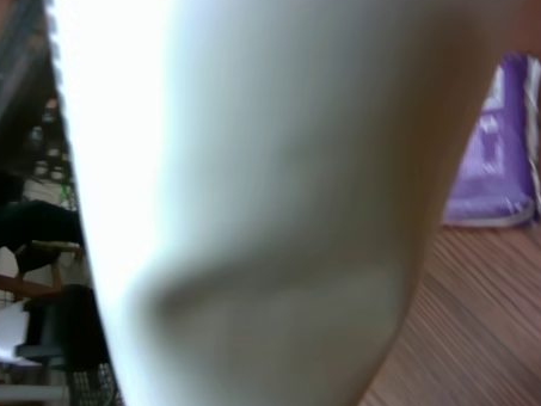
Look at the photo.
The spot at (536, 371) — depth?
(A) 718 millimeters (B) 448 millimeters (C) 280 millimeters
C
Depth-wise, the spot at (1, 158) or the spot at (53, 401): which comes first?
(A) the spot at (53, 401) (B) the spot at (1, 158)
B
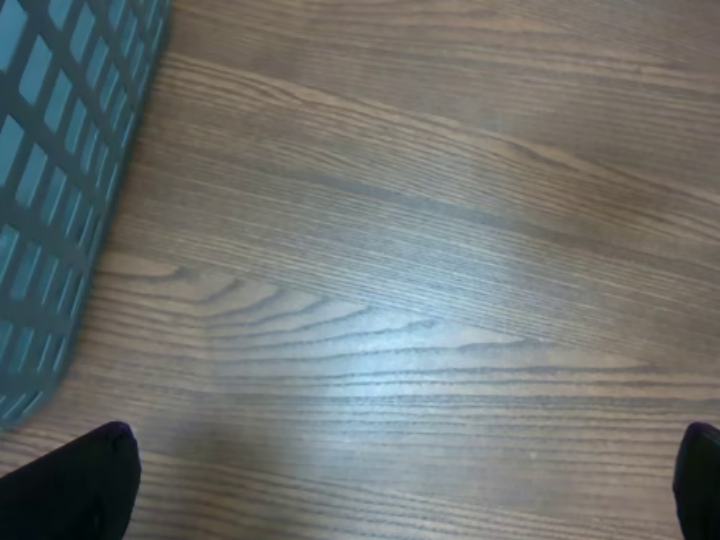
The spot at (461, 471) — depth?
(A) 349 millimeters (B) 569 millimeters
A
